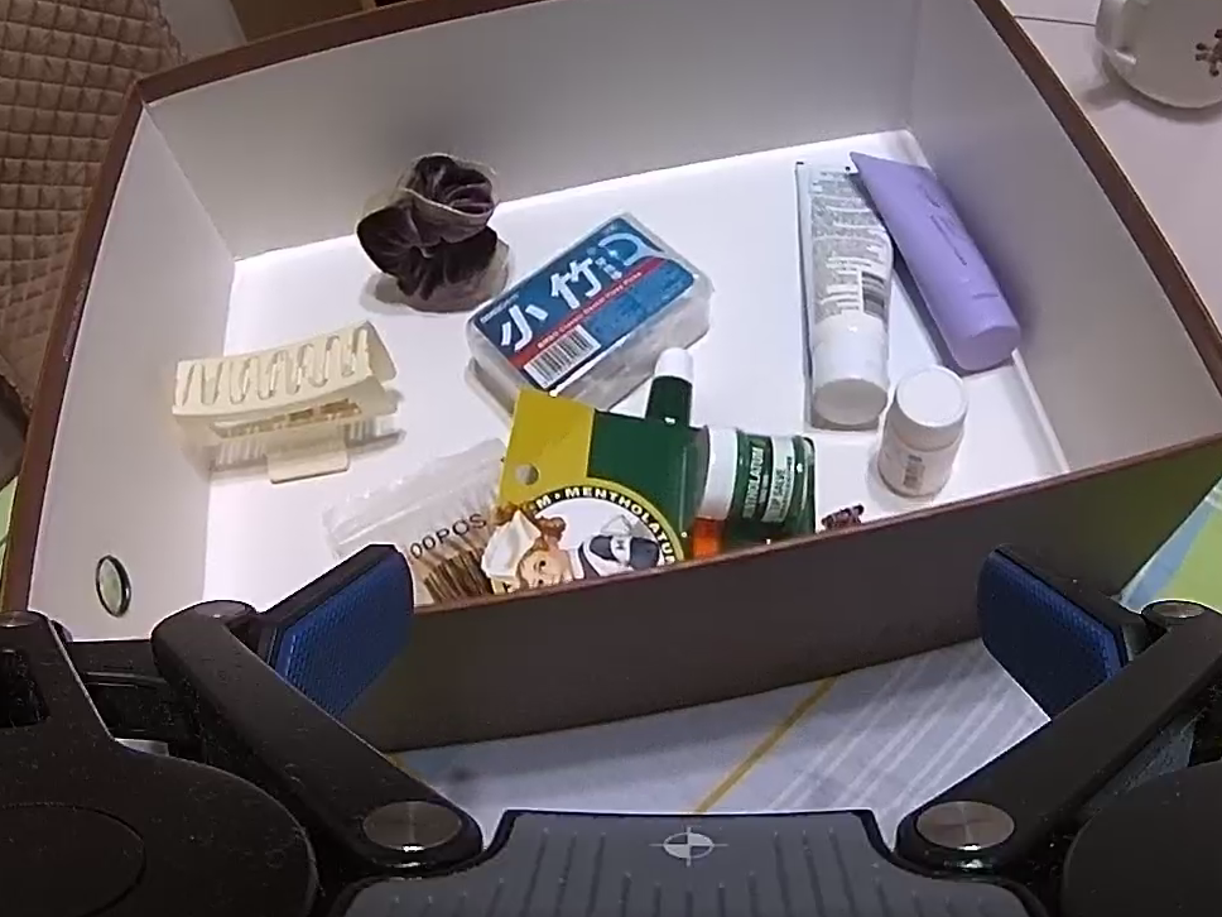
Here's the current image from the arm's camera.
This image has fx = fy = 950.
Input: Where along the depth axis is the white tube near (847, 248), counting from the camera, in cm? Digits only.
Output: 37.7
Input: Measured side to side, is the white tube near (847, 248) larger than 1 cm?
Output: Yes.
